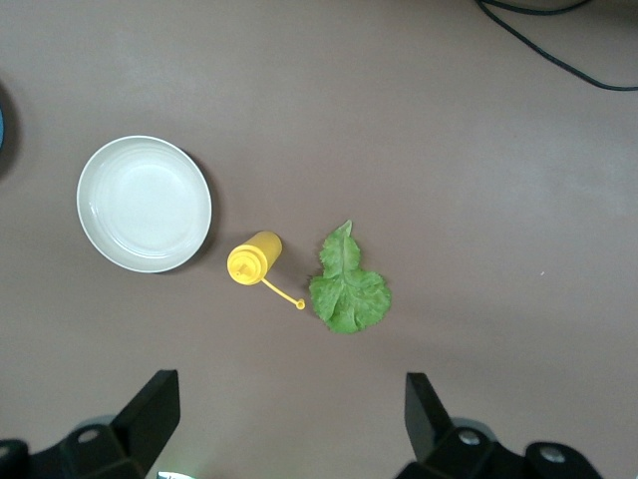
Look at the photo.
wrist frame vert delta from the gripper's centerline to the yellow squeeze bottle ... Up: 0.4 inches.
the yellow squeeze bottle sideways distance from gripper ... Left: 2.4 inches.
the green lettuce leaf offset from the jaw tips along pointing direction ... 16.0 inches.
